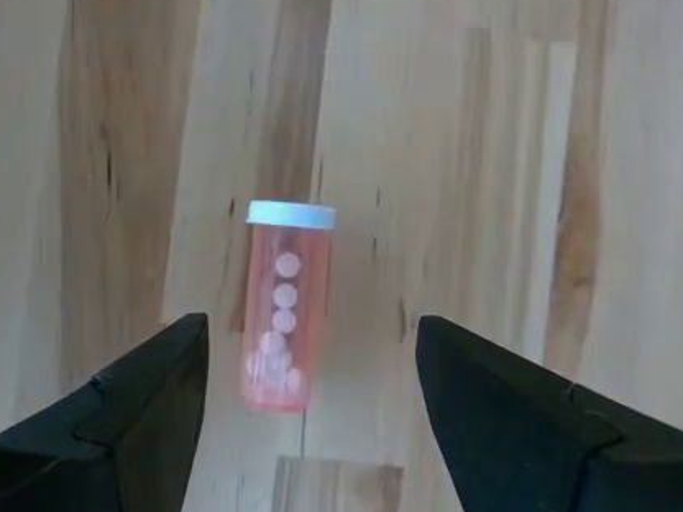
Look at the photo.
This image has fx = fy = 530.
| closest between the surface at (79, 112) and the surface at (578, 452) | surface at (578, 452) |
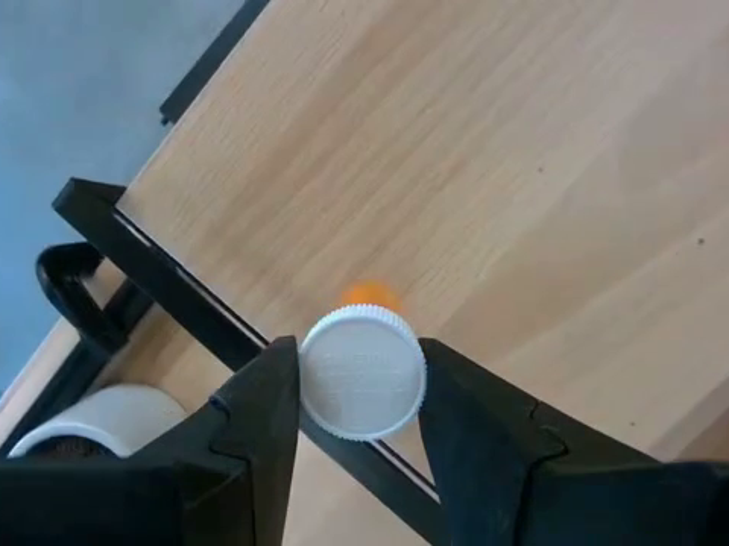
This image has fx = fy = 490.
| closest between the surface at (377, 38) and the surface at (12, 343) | surface at (377, 38) |
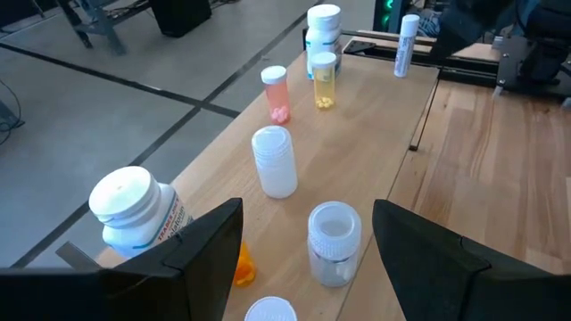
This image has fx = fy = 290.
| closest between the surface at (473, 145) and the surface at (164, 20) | surface at (473, 145) |
